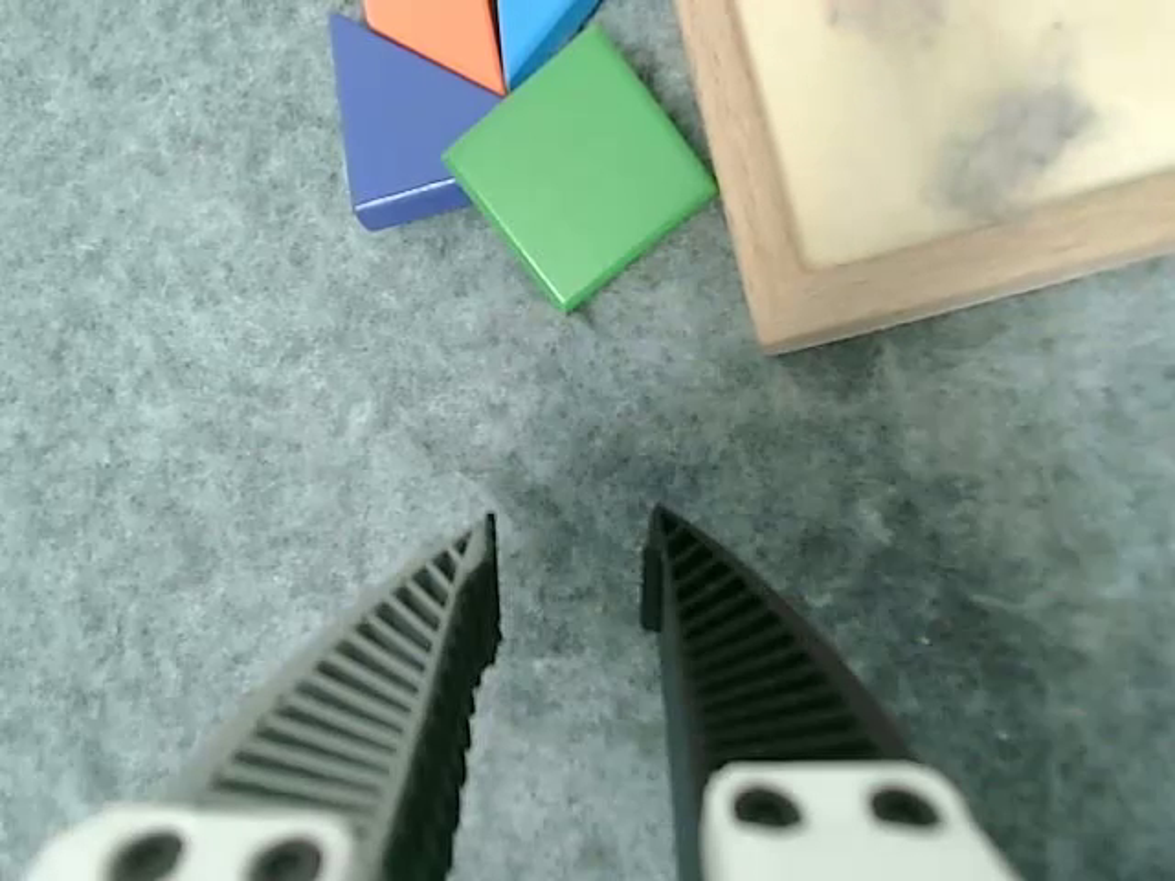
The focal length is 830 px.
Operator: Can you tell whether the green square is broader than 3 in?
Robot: no
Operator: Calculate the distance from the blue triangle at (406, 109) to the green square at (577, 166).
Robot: 1.6 in
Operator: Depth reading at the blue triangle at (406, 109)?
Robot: 6.3 in
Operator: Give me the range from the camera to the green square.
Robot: 5.6 in
